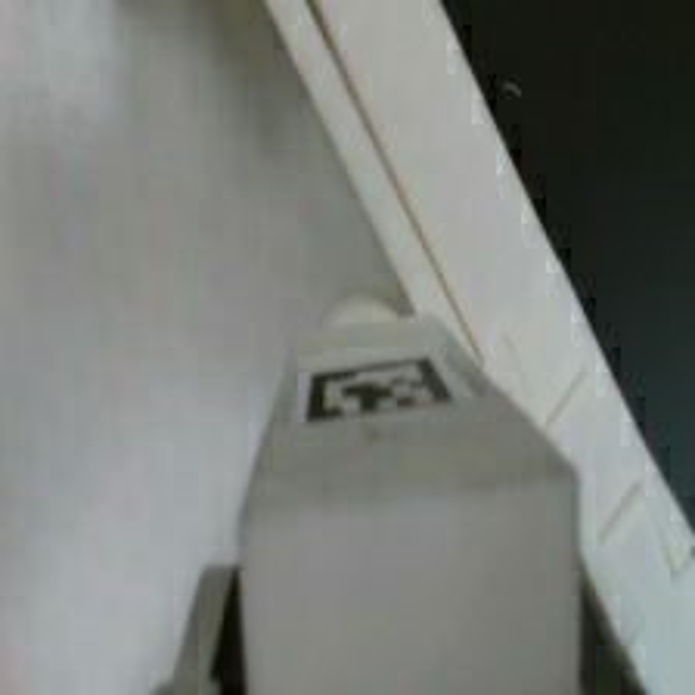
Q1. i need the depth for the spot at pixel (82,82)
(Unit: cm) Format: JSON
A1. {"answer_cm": 13.2}

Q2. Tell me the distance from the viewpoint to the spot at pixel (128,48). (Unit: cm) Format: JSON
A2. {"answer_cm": 13.2}

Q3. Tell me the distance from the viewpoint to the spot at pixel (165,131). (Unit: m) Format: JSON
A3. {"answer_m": 0.133}

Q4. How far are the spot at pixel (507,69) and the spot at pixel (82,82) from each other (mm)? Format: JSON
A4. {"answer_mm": 115}

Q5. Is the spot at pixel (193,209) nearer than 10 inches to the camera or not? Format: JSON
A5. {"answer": true}

